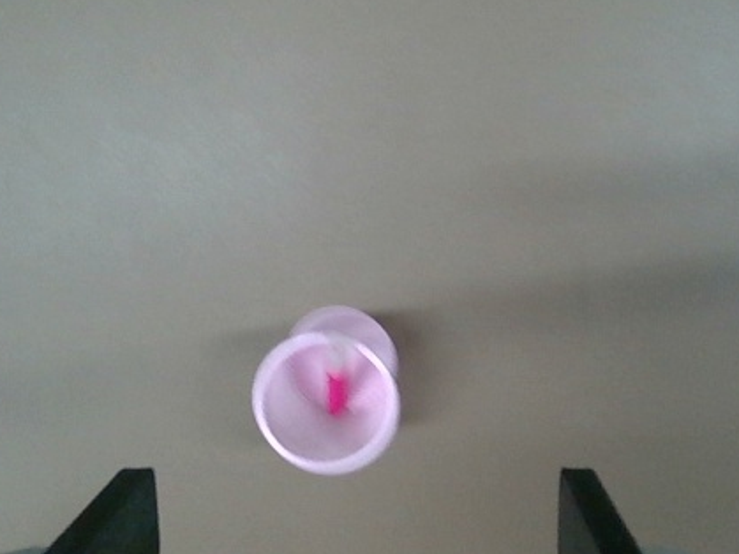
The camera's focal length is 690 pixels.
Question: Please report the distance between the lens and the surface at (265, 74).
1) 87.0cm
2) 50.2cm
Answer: 2

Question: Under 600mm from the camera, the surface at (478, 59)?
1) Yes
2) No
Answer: 1

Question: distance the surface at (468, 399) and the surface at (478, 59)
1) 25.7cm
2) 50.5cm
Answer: 1

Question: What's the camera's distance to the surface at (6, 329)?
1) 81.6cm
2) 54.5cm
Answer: 2

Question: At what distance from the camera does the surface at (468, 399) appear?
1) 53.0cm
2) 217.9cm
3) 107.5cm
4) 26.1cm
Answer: 1

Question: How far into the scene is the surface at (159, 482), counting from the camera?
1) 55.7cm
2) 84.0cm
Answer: 1

